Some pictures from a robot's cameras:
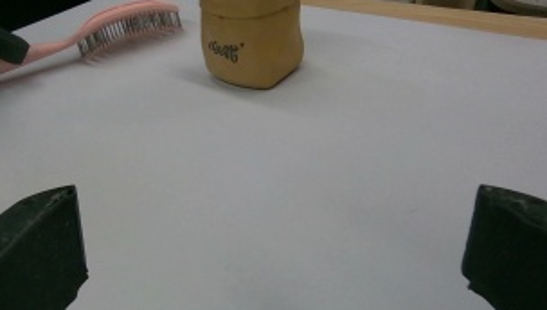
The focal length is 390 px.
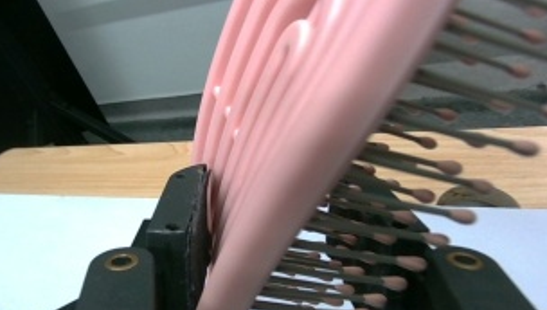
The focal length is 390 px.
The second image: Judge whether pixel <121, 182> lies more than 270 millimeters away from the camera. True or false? True
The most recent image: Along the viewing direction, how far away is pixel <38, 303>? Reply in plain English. Pixel <38, 303> sits about 266 millimeters away.
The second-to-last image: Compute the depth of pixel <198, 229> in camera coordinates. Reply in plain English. The camera is 207 millimeters from pixel <198, 229>.
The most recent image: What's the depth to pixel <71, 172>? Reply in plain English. The depth is 419 millimeters.
